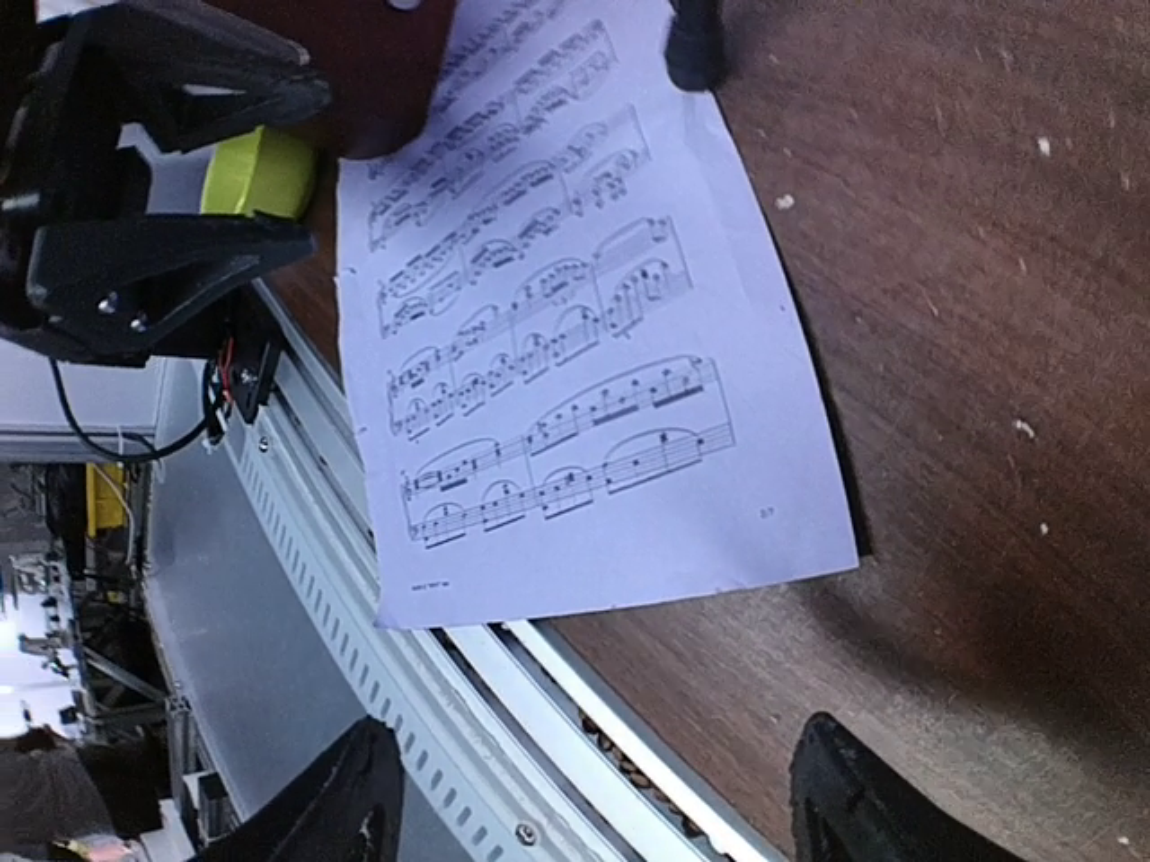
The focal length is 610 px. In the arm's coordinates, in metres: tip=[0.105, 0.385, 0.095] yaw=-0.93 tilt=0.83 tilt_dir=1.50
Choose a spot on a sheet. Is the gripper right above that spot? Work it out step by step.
Sheet: at (584, 395)
Spot straight below the gripper: (779, 646)
Offset right in the image ≈ -0.061 m
Offset up in the image ≈ 0.073 m
Image right, in the arm's axes = (cos(yaw), sin(yaw)) = (cos(-0.93), sin(-0.93)) = (0.598, -0.802)
Image up, in the arm's axes = (-sin(yaw), cos(yaw)) = (0.802, 0.598)
Move = offset right × image right + offset up × image up = -0.061 × (0.598, -0.802) + 0.073 × (0.802, 0.598) = (0.022, 0.093) m
Target = tip + move = (0.105, 0.385) + (0.022, 0.093) = (0.127, 0.478) m
Distance to move = √(0.022² + 0.093²) = 0.096 m
Lined up (within 0.02 m)? 0.096 ≥ 0.02, so no
